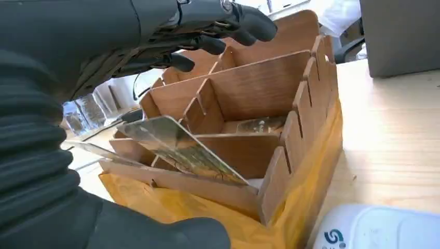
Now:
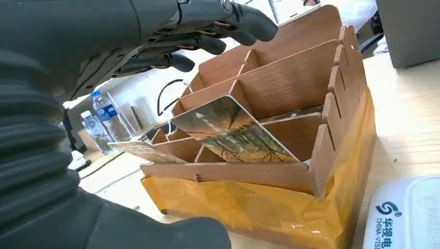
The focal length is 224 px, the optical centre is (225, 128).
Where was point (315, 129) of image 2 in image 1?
[271, 150]
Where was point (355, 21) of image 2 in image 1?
[342, 20]
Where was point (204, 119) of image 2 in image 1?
[149, 133]
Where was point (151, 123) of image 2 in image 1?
[129, 105]
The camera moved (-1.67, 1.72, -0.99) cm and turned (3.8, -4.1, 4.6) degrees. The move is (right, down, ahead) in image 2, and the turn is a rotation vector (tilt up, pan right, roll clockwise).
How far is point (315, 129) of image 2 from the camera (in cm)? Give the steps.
Match in image 1: (271, 150)
Lens distortion: small
With the camera's turn undone = (271, 150) rotated by (-3.8, 4.1, -4.6) degrees = (291, 161)
Parallax in y = 161 - 129 = 32 px
Pixels from centre = 161 - 128 = 33 px
Depth = (focal length × move down - pixels from centre × move ahead) / parallax = (224 × 1.72 - 33 × (-0.99)) / 32 = (385.28 - (-32.67)) / 32 = 417.95 / 32 = 13.1 cm
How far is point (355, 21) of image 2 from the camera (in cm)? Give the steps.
Match in image 1: (342, 20)
Lens distortion: small
With the camera's turn undone = (342, 20) rotated by (-3.8, 4.1, -4.6) degrees = (350, 24)
Parallax in x = 350 - 355 = -5 px, too small to triangulate
Depth ≈ 71.2 cm
